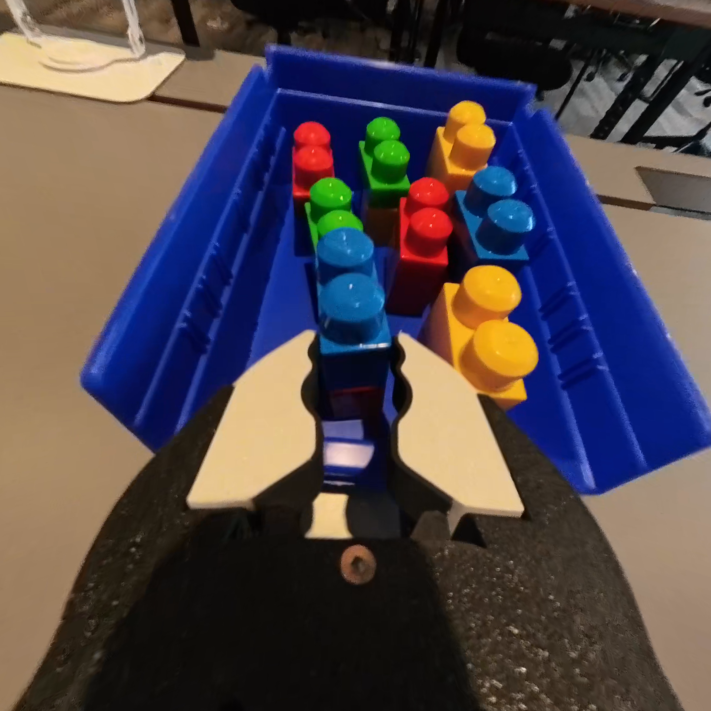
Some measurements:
(1) What's the distance from my viewpoint to the blue block at column 352, row 319?
A. 22 cm
B. 12 cm
Solution: B. 12 cm
(2) How much distance separates the camera from the spot at pixel column 641, row 79?
A. 138 cm
B. 291 cm
Solution: A. 138 cm
(3) So how far is the spot at pixel column 513, row 25 from the blue bin at column 184, row 307?
A. 371 cm
B. 180 cm
C. 88 cm
D. 762 cm
Solution: B. 180 cm
(4) What depth does the camera see the spot at pixel column 113, row 40 at?
A. 27 cm
B. 65 cm
C. 42 cm
Solution: C. 42 cm
(5) Depth reading at the red block at column 356, row 400?
A. 17 cm
B. 31 cm
Solution: A. 17 cm
(6) What is the depth value of the blue bin at column 184, row 307?
A. 2 cm
B. 14 cm
C. 4 cm
D. 7 cm
Solution: B. 14 cm
(7) For this image, determine the depth of the spot at pixel column 513, row 25.
A. 178 cm
B. 78 cm
C. 118 cm
Solution: C. 118 cm
